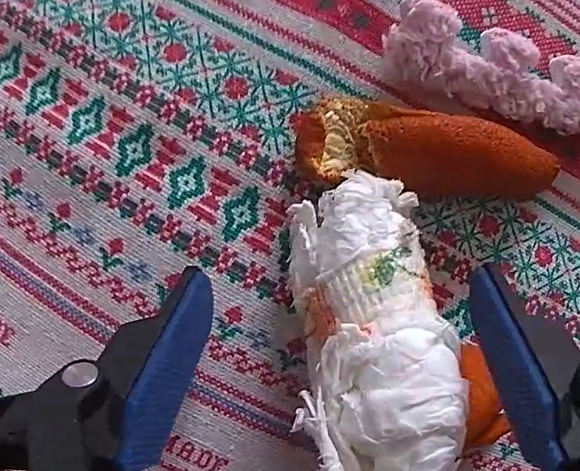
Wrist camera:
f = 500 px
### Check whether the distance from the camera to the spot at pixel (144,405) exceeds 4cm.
yes

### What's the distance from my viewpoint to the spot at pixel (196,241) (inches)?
about 5.4in

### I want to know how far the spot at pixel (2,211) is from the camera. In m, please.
about 0.131m

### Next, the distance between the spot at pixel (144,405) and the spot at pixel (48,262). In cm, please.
about 6.9cm

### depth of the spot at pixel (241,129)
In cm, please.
about 13.9cm

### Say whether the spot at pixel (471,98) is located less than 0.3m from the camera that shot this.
yes

